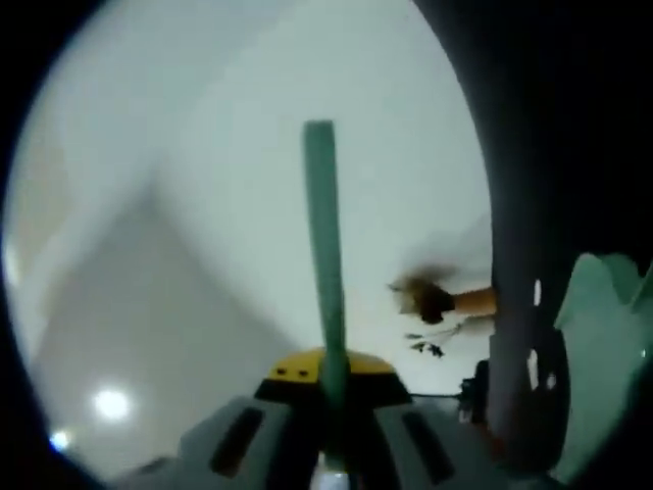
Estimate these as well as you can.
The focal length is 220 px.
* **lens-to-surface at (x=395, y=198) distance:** 54 cm.
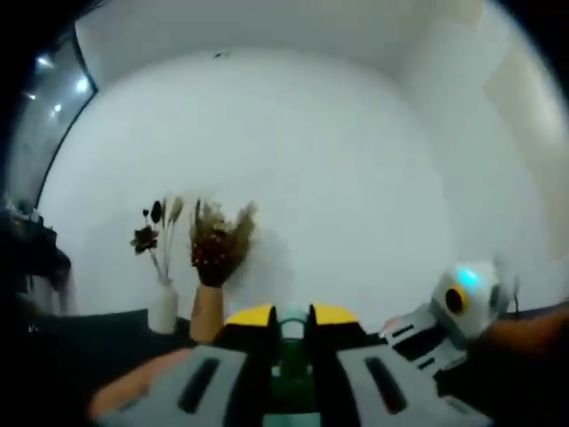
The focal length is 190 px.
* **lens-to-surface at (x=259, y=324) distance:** 8 cm.
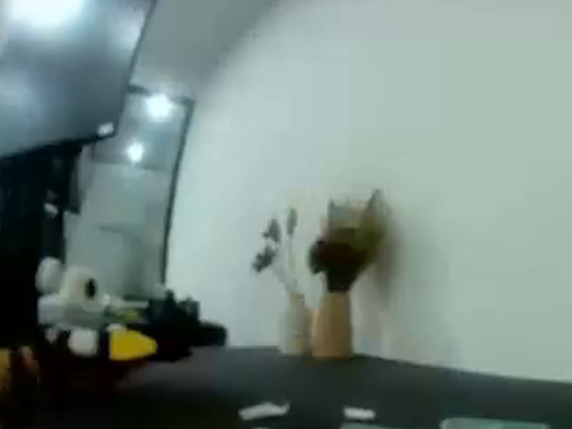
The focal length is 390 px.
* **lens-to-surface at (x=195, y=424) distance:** 32 cm.
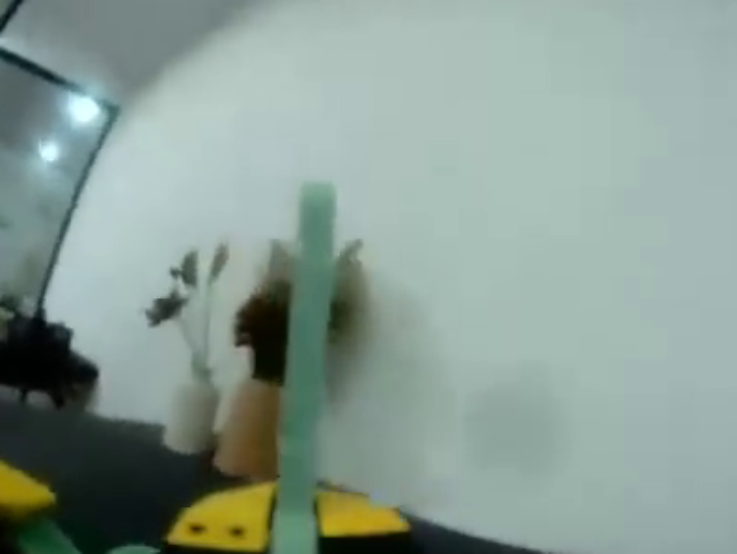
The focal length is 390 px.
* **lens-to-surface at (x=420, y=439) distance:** 50 cm.
